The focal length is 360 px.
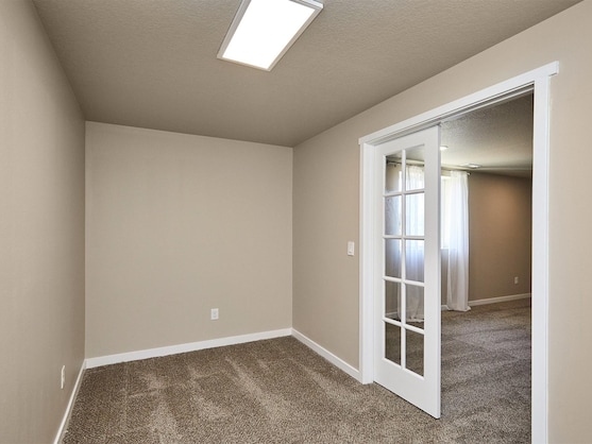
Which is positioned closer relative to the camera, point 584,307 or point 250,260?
point 584,307

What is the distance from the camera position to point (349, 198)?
3298mm

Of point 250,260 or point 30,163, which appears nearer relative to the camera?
point 30,163

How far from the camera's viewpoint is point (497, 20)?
1746 millimetres

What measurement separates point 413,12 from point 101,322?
3.66 m

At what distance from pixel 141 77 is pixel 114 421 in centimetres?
239

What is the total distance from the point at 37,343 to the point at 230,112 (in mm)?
2197

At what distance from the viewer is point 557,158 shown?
1696mm

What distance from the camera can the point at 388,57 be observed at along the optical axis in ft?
7.01

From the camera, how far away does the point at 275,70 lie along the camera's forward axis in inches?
91.3

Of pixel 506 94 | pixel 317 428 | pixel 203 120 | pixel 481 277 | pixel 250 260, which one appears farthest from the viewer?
pixel 481 277

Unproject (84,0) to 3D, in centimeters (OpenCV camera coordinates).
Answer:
(-96, -100, 163)

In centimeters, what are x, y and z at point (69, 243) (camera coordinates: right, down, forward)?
(-170, 16, 271)

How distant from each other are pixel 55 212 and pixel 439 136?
8.46 feet

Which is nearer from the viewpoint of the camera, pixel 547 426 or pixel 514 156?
pixel 547 426

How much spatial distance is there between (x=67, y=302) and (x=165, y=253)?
126 centimetres

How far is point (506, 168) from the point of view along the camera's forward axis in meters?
5.87

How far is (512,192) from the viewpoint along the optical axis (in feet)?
22.0

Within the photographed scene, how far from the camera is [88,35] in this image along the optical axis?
192cm

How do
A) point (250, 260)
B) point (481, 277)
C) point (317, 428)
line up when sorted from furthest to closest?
point (481, 277) → point (250, 260) → point (317, 428)

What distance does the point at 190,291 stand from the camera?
3914mm

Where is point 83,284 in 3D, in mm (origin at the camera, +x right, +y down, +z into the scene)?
(-1980, 579, 3367)

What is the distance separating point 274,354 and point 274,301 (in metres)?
0.74
